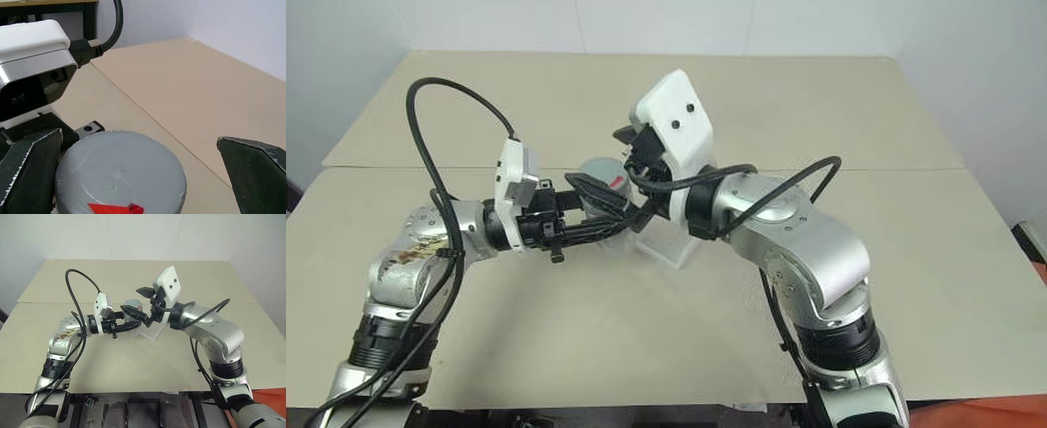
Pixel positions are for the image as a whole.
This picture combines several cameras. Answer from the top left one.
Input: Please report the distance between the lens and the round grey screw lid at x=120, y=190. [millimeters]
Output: Approximately 81 millimeters
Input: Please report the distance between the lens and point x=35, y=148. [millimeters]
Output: Approximately 71 millimeters
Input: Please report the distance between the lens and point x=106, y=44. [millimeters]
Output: Approximately 167 millimeters
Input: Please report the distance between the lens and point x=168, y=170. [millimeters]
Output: Approximately 90 millimeters
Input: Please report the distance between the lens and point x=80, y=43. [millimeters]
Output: Approximately 153 millimeters
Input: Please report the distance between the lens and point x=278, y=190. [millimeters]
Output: Approximately 69 millimeters
